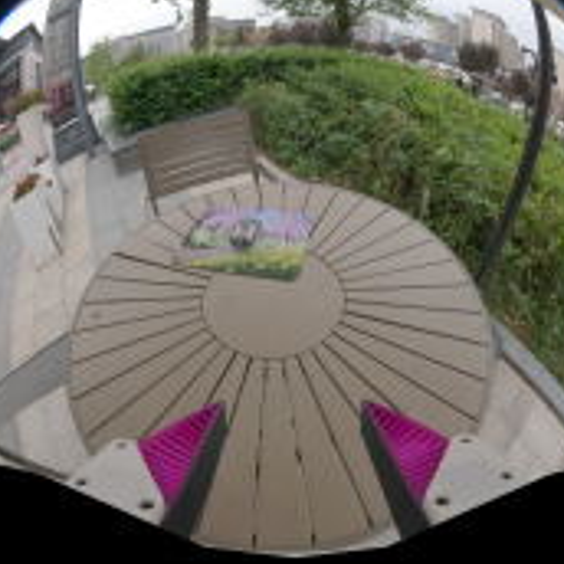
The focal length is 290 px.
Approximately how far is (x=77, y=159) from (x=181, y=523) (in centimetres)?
564.5

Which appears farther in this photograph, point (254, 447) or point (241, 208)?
point (241, 208)

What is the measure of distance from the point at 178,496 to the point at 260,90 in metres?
3.183

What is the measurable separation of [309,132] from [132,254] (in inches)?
87.82

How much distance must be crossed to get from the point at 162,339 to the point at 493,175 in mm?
1772

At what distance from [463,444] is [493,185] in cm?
170.3

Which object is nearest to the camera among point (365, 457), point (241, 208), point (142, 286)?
point (365, 457)

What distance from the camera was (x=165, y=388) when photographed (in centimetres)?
39.3

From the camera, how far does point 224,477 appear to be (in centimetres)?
30.5

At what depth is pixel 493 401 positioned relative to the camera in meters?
1.033

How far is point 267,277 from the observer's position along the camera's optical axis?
1.786ft

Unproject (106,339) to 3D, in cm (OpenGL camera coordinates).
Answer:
(-32.4, -10.0, -44.8)

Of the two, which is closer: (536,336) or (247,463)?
(247,463)

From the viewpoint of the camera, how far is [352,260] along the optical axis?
57.1 centimetres

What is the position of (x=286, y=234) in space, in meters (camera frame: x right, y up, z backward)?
(0.010, 0.105, -0.627)

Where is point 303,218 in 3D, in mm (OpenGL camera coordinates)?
(49, 152, -668)

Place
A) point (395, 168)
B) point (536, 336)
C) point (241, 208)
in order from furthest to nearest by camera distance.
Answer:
point (395, 168) → point (536, 336) → point (241, 208)

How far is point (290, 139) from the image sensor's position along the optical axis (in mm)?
2402

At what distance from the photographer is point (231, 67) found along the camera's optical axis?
9.289 ft

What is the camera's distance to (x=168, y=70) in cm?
248.5

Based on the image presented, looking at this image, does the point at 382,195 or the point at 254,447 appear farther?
the point at 382,195

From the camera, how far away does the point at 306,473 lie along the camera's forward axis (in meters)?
0.307

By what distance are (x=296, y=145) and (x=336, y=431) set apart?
2.508 metres
